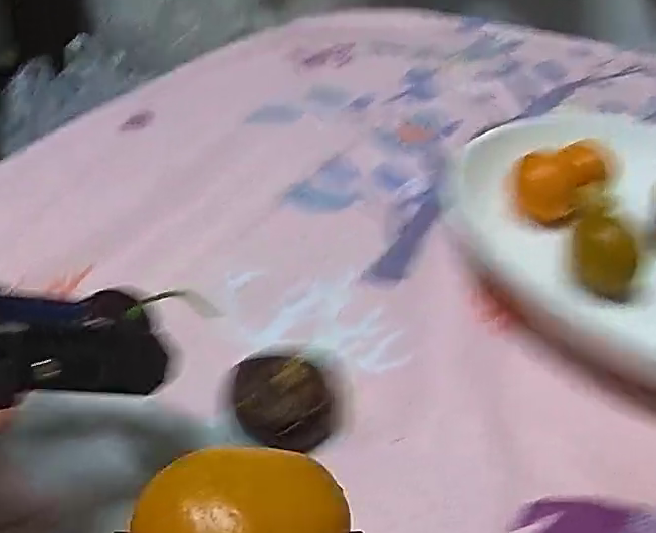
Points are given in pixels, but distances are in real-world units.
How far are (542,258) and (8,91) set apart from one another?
1209 millimetres

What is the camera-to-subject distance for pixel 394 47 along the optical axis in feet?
1.961

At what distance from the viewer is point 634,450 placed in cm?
19.7

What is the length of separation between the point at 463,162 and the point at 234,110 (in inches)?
8.91

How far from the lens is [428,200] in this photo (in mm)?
353

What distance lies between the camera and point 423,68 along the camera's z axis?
54.3 cm

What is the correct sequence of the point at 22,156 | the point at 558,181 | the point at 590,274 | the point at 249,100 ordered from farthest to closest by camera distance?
1. the point at 249,100
2. the point at 22,156
3. the point at 558,181
4. the point at 590,274

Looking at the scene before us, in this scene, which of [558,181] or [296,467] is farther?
[558,181]

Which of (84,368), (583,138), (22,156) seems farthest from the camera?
(22,156)

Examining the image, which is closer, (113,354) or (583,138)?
(113,354)

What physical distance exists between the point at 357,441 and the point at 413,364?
0.044 m

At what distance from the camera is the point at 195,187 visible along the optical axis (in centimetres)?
38.0

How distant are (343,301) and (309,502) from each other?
6.83 inches

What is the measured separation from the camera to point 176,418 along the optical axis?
0.226m

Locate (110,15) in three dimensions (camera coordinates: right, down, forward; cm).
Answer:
(-55.5, -70.8, 151.6)

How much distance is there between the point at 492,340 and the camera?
0.813ft

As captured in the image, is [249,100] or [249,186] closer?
[249,186]

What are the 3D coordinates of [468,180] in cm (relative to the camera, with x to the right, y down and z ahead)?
(7.4, -4.7, 31.8)

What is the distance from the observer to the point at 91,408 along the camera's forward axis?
0.232 m

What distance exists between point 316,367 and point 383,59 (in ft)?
1.403

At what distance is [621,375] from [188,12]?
47.77 inches

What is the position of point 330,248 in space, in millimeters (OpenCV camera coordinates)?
(1, -9, 316)

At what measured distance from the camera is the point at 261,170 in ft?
1.289
